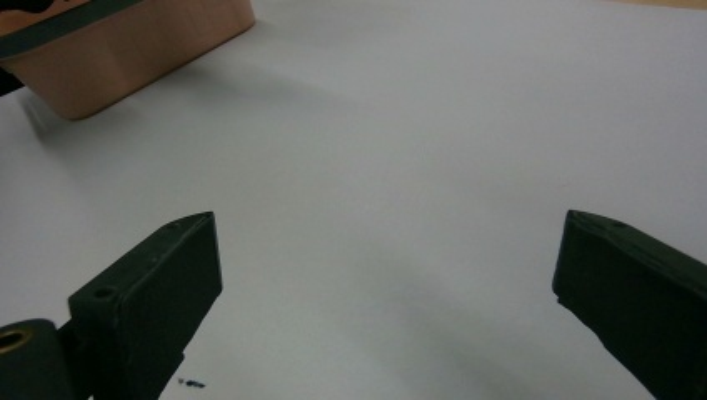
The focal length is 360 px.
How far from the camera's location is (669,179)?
0.185 m

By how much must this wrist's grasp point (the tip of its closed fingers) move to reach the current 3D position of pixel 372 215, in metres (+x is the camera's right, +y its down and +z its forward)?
(0.003, 0.003, 0.097)

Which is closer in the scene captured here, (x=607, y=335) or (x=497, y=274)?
(x=607, y=335)

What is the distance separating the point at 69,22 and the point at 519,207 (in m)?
0.405

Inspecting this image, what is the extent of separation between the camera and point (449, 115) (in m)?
0.255

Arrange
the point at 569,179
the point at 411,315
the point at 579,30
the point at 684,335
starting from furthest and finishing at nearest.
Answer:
the point at 579,30
the point at 569,179
the point at 411,315
the point at 684,335

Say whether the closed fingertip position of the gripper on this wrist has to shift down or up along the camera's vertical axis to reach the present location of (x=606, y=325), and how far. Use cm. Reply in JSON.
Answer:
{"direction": "down", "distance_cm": 2.0}

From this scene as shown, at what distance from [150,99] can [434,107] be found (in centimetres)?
29.3

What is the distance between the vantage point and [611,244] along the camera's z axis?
7.3 cm

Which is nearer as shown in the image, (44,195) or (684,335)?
(684,335)

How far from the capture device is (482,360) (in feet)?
0.480

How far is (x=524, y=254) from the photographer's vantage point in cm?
17.3

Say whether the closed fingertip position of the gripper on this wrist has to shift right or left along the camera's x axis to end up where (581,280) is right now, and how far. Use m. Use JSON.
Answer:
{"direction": "right", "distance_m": 0.043}

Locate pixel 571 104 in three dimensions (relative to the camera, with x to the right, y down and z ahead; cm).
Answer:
(14.3, -6.3, 23.7)

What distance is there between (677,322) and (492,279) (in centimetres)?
10.8

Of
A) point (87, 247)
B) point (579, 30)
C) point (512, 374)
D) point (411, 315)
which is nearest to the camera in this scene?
point (512, 374)

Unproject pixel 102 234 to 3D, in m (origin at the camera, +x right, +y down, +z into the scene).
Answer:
(-0.172, 0.024, 0.247)

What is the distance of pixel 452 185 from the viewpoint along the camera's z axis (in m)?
0.211

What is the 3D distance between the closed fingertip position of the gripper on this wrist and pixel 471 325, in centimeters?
7.8

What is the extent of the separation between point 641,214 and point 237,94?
318 mm

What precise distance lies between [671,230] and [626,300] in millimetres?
134

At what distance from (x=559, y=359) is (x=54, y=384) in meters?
0.157

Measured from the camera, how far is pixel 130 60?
374mm

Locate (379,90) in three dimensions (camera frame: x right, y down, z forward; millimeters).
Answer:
(21, -88, 294)

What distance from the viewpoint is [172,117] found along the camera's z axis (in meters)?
0.338

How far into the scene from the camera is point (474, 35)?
0.322 m

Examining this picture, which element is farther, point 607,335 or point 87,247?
point 87,247
